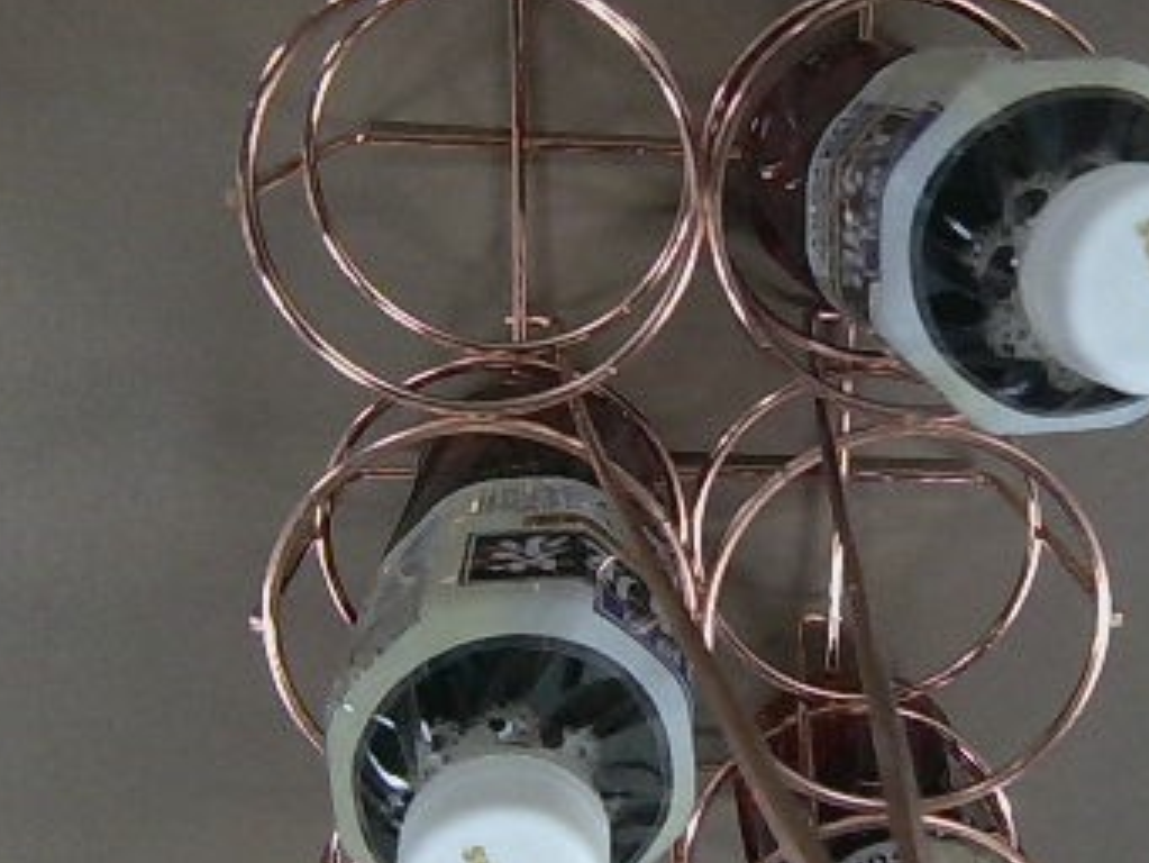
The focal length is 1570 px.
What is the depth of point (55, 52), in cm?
39.0
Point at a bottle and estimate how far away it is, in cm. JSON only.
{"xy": [513, 820], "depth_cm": 22.9}
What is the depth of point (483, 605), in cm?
27.7
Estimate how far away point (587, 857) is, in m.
0.23
